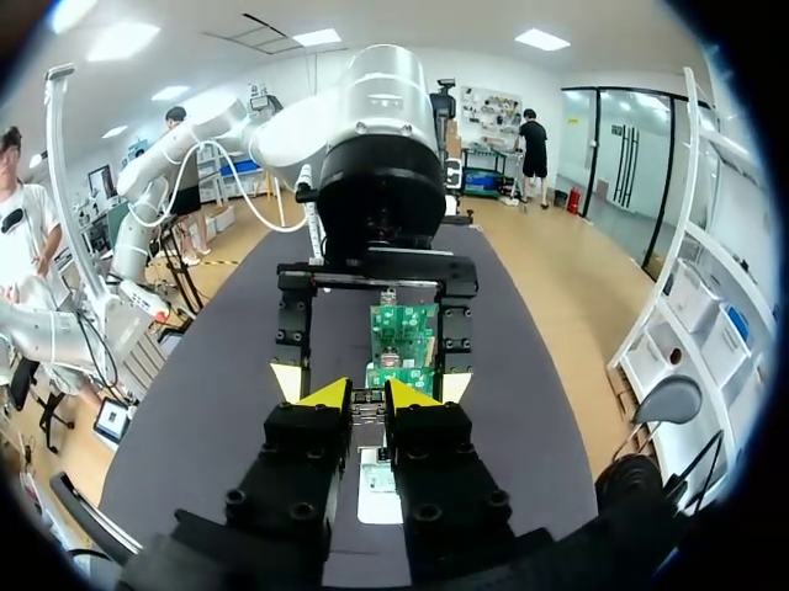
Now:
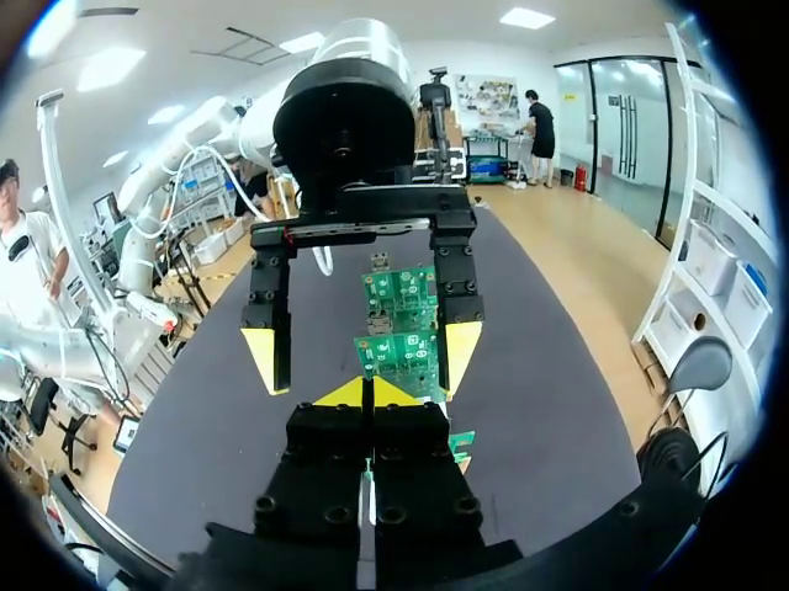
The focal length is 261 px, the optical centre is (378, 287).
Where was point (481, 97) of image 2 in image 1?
[485, 111]
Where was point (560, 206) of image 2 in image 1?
[550, 227]
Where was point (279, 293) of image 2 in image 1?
[305, 334]
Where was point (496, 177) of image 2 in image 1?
[490, 192]
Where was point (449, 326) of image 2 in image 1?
[446, 376]
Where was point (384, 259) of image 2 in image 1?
[392, 295]
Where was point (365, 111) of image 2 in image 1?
[407, 192]
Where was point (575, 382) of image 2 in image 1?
[544, 408]
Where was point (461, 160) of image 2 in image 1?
[457, 171]
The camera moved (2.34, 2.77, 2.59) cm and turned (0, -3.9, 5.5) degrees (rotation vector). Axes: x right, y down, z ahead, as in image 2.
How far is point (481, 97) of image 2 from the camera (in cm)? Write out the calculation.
Same point in image 1: (485, 111)
Lens distortion: too large to triangulate
Depth by eye ≈ 305.2 cm
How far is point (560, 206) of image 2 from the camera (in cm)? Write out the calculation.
Same point in image 1: (550, 227)
Lens distortion: too large to triangulate
Depth by eye ≈ 251.8 cm
